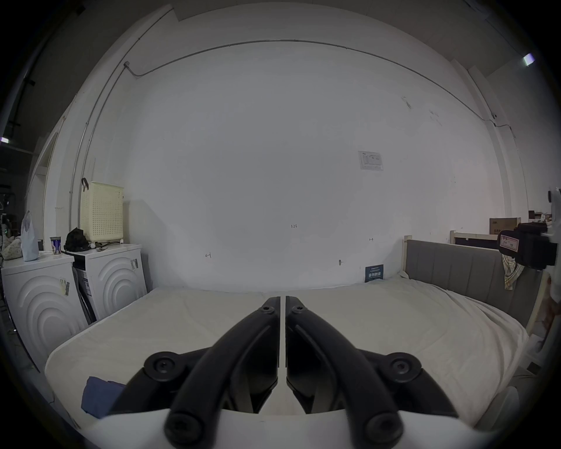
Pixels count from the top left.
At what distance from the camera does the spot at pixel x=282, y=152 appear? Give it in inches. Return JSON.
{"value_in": 46.0}
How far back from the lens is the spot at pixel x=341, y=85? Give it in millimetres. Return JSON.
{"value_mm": 1167}
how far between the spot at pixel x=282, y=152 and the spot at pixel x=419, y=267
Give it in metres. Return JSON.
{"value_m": 1.331}
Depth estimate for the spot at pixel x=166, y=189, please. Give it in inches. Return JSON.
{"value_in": 45.4}
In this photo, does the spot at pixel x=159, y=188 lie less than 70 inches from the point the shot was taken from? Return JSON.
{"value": true}
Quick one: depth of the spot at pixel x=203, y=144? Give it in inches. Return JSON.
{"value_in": 45.4}
